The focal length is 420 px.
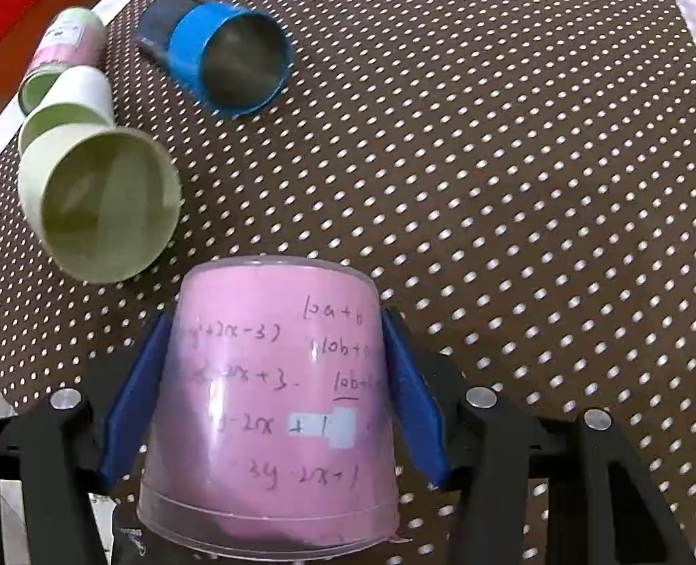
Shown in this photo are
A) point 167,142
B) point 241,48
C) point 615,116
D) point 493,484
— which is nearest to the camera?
point 493,484

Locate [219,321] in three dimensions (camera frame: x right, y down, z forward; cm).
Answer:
(-2.9, 0.9, 9.2)

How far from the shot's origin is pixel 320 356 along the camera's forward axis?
91mm

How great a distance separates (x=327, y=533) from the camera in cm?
7.9

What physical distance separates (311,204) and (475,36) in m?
0.160

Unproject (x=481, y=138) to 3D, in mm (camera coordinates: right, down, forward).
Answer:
(72, -71, 203)

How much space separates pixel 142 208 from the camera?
0.213 m

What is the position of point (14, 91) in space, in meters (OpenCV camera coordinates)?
(-0.435, -0.239, 0.382)

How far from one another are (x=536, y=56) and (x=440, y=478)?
0.246m

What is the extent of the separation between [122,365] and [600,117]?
245mm

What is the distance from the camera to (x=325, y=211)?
20.6cm

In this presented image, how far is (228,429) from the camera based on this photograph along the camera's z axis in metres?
0.083

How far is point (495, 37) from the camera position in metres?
0.229

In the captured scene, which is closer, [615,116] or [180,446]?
[180,446]

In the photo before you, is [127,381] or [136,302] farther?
[136,302]

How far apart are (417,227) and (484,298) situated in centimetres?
4.5

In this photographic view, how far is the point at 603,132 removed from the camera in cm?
18.8

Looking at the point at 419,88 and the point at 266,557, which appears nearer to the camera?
the point at 266,557

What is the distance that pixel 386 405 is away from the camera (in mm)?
102

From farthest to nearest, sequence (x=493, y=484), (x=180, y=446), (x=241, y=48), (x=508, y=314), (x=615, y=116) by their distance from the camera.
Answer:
(x=241, y=48) > (x=615, y=116) > (x=508, y=314) > (x=180, y=446) > (x=493, y=484)

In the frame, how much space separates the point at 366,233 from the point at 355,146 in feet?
0.176

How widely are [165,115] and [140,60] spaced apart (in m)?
0.109

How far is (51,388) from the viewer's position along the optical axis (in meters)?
0.192
